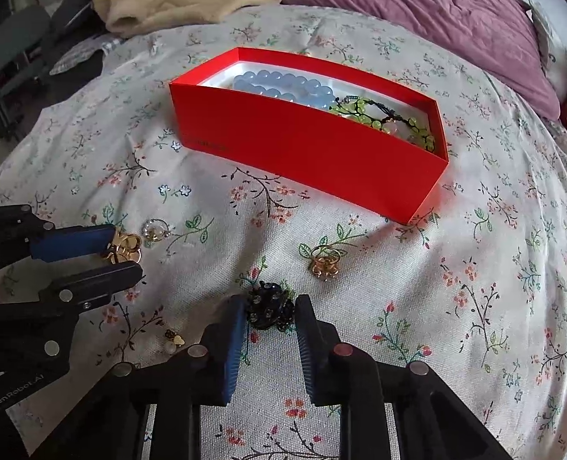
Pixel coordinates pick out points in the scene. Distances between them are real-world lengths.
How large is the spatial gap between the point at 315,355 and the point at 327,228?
0.086m

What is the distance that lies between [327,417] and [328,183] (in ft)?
0.436

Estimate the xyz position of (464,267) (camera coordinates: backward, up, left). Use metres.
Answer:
(-0.133, -0.023, -0.119)

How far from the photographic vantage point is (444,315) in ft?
0.388

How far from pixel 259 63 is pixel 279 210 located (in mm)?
149

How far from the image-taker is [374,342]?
0.115 meters

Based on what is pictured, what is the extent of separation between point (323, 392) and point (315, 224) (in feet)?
0.330

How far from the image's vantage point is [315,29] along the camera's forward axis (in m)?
0.307

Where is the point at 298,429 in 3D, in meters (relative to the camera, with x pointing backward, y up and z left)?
(-0.090, -0.092, -0.008)

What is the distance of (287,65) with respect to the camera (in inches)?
7.29

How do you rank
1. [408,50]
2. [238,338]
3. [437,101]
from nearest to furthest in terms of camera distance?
[238,338]
[437,101]
[408,50]

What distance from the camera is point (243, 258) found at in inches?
5.25

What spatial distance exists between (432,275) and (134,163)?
0.729ft

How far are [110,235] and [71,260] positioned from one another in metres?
0.039

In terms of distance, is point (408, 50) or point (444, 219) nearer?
point (444, 219)

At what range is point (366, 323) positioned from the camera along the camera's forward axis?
0.122 metres

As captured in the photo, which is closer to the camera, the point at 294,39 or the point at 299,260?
the point at 299,260

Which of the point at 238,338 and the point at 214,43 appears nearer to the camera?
the point at 238,338

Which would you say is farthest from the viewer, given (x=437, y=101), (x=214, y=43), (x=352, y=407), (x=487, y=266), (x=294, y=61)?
(x=214, y=43)

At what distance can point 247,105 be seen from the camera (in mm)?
133

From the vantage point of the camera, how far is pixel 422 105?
0.531ft

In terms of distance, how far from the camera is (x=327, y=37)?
0.296m

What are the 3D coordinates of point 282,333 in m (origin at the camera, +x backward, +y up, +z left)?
(-0.118, -0.051, 0.000)
